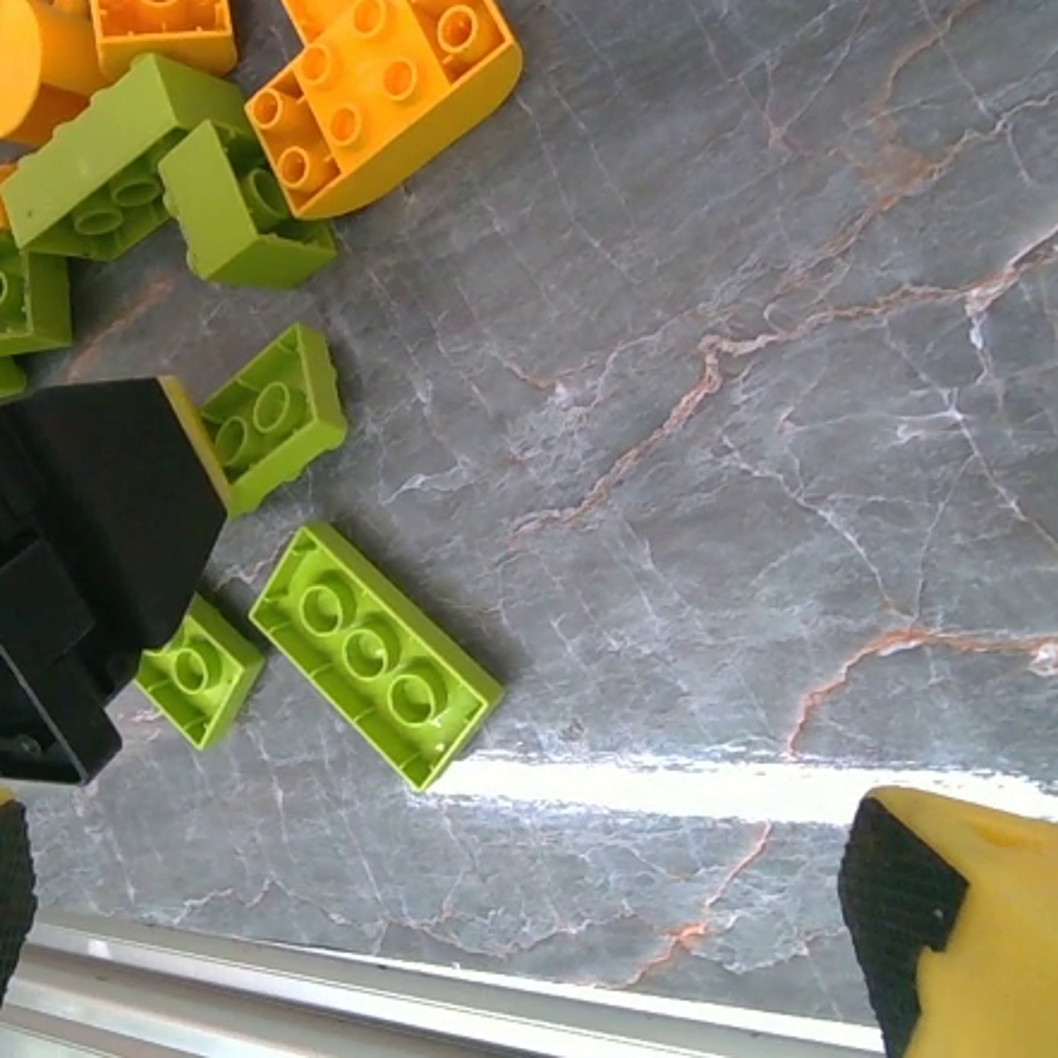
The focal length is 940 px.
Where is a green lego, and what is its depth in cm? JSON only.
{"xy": [360, 640], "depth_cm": 23.4}
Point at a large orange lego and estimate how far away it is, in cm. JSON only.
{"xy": [417, 63], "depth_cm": 19.7}
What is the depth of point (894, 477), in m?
0.177
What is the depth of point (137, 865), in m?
0.295
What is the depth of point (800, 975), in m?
0.194
